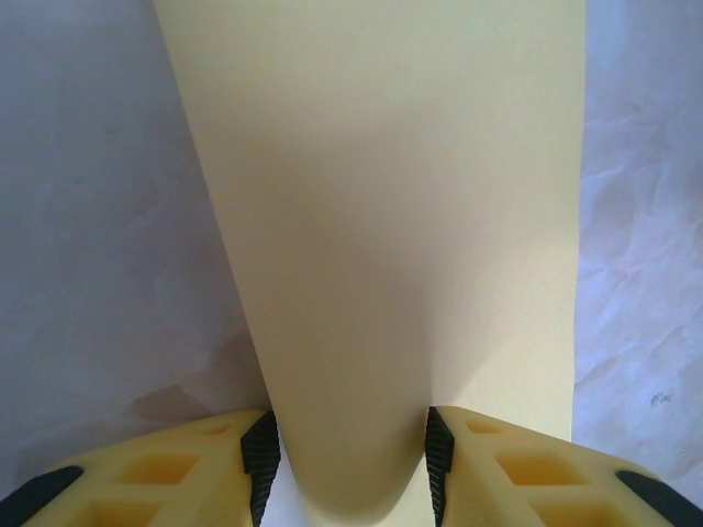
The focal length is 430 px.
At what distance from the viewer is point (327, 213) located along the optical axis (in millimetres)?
81

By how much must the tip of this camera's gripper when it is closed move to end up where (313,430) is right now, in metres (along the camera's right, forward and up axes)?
(-0.008, 0.001, -0.002)

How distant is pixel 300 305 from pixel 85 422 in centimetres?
4.3

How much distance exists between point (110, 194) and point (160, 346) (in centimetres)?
2.8

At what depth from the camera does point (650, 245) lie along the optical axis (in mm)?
132

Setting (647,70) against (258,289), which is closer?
(258,289)

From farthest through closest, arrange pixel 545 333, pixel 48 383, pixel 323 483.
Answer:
pixel 545 333 → pixel 323 483 → pixel 48 383

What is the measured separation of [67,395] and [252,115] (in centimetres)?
5.6

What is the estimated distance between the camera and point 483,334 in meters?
0.109

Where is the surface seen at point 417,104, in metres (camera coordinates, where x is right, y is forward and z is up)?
(0.014, 0.083, 0.031)

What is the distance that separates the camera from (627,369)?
0.148m

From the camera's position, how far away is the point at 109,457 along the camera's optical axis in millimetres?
67

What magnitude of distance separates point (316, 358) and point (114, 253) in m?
0.043

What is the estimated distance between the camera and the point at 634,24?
0.103m

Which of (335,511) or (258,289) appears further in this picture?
(335,511)

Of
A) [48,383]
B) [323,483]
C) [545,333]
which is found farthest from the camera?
[545,333]

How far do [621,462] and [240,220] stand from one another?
0.240 feet

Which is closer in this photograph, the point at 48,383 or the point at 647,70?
the point at 48,383

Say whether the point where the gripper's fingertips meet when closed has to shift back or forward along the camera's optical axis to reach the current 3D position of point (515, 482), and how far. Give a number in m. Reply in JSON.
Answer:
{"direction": "back", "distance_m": 0.022}

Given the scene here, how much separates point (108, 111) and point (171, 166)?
0.012 m

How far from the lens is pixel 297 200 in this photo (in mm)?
78

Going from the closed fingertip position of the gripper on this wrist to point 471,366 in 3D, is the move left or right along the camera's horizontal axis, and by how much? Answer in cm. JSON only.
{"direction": "right", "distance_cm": 3.2}

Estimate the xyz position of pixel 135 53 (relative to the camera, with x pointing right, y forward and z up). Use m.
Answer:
(-0.031, 0.063, 0.031)

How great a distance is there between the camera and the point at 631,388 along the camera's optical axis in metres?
0.153

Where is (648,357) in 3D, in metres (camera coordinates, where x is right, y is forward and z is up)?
(0.108, 0.152, -0.032)

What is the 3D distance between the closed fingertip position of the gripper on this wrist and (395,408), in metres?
0.014

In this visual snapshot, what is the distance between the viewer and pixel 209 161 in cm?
7.1
